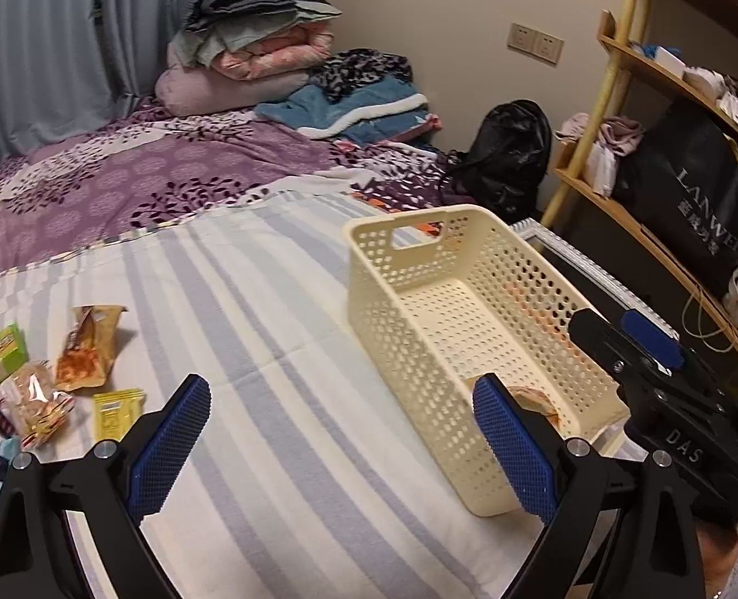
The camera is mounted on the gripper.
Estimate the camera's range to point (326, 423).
~27.3 centimeters
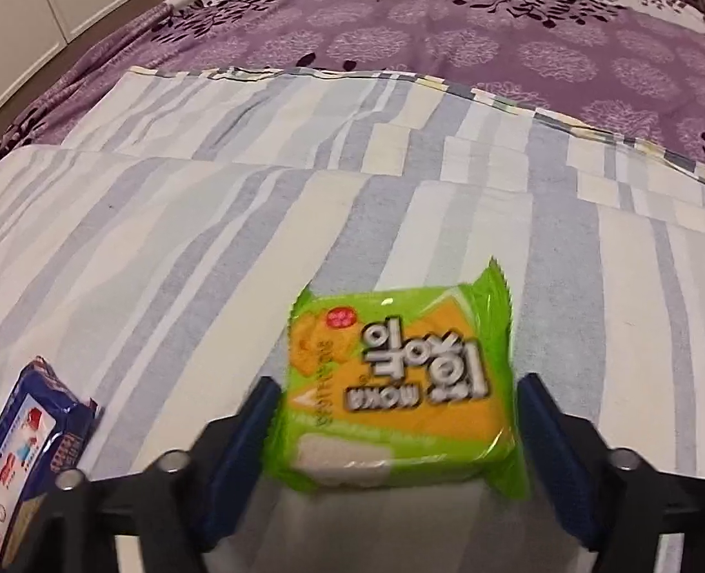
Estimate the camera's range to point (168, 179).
~23.9 centimeters
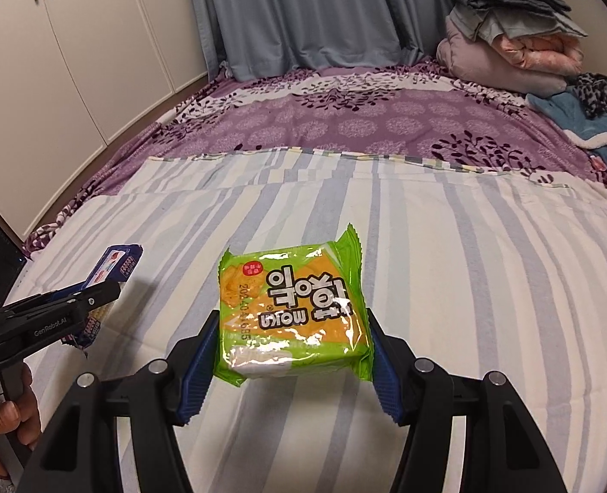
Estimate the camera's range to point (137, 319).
~22.4 centimeters
